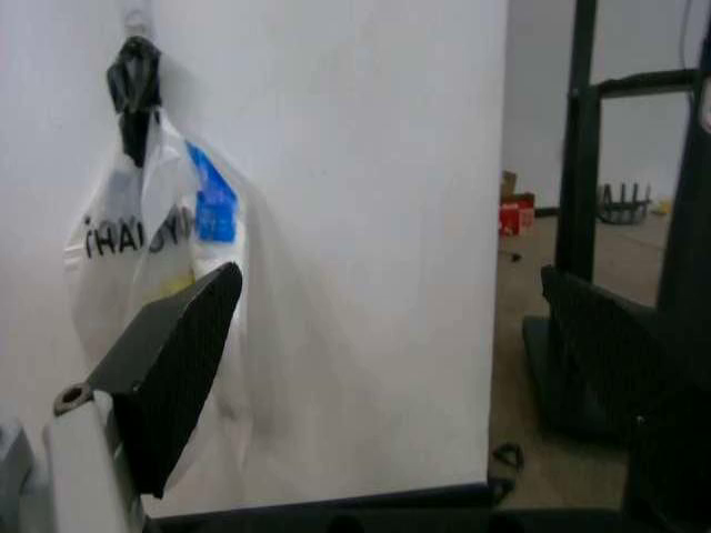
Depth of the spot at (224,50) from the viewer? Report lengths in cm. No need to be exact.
49
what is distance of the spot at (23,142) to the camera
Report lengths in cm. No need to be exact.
50
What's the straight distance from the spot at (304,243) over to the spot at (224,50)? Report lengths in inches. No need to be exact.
9
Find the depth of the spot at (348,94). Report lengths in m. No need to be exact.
0.51
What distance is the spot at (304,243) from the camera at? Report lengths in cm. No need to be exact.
55
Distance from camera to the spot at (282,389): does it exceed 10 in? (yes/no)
yes
